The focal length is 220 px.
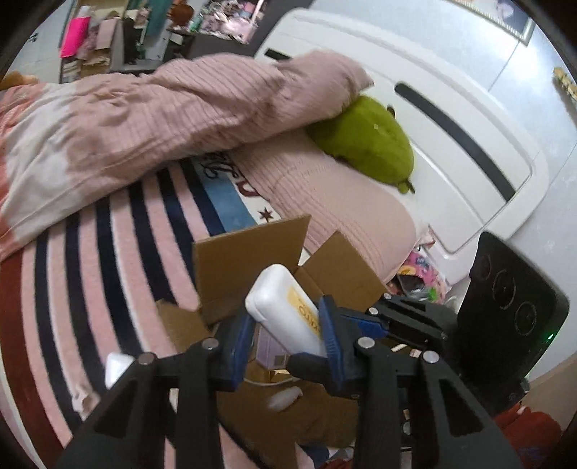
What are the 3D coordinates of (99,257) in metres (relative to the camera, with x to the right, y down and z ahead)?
(-0.288, 0.020, 0.246)

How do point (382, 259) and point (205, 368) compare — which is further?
point (382, 259)

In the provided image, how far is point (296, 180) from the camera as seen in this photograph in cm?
45.9

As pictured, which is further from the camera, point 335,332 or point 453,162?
point 453,162

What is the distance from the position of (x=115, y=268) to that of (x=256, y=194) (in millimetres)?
328

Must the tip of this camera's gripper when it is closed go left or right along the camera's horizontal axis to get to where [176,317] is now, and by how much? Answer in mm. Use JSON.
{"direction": "left", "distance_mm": 75}

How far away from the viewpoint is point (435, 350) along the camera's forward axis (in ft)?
0.37

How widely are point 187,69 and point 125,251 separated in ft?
1.21

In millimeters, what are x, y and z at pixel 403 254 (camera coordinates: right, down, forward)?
(263, 24, 455)

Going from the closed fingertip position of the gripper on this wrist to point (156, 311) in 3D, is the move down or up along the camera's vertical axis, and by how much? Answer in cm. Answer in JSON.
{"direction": "down", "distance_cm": 5.6}

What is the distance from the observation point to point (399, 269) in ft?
1.50

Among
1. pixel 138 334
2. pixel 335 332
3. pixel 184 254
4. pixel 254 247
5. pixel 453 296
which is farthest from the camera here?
pixel 453 296

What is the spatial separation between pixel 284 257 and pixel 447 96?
0.74 meters

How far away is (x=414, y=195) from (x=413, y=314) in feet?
1.91

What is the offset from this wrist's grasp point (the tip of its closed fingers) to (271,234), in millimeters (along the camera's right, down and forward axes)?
(-15, -44, 71)

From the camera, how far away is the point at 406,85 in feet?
1.73

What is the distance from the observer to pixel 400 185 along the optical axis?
1.857 ft

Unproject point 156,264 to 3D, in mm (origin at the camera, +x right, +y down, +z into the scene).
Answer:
(-198, 31, 290)

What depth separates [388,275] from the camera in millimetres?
414

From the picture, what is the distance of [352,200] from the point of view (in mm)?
462

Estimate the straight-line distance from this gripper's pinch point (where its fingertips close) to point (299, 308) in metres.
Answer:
0.03

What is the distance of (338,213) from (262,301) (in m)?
0.36

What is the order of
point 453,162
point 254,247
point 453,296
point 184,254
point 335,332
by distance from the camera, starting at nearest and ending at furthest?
point 335,332, point 254,247, point 184,254, point 453,162, point 453,296

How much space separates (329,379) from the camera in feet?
0.27

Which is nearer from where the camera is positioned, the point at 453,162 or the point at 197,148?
the point at 197,148

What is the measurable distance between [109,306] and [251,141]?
0.43 m

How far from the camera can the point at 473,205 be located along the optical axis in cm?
48.7
